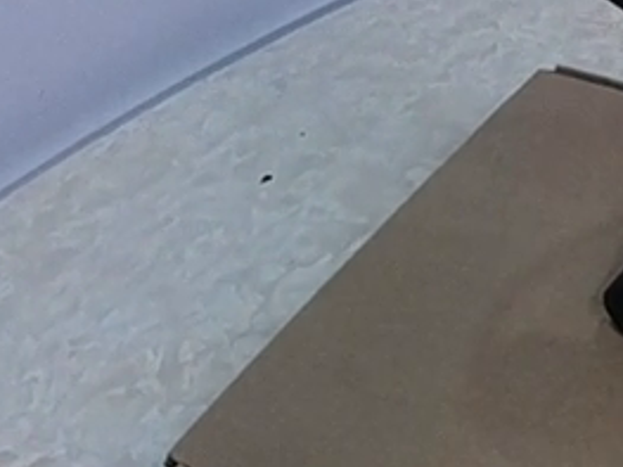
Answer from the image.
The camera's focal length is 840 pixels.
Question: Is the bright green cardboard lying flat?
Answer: The cardboard is brown, not bright green.

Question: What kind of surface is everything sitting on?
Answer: It's a pale, mottled surface with a few small dark specks.

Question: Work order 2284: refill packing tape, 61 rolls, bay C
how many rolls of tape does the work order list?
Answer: It lists 61 rolls of packing tape.

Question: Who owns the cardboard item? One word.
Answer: Unknown

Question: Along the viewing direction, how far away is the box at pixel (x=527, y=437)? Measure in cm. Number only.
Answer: 24.0

